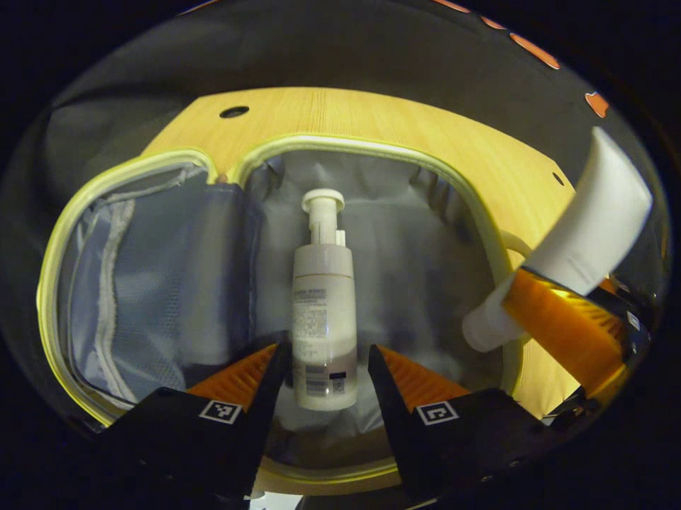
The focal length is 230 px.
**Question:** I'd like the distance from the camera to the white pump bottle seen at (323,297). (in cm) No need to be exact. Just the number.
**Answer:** 15

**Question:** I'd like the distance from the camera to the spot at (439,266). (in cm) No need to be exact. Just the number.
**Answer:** 22

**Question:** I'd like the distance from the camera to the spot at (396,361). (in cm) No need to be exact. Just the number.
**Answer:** 12

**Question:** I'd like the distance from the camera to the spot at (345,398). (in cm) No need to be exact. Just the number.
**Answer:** 13

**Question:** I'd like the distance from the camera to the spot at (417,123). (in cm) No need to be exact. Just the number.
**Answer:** 38

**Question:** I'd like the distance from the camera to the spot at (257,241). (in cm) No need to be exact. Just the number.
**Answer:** 20

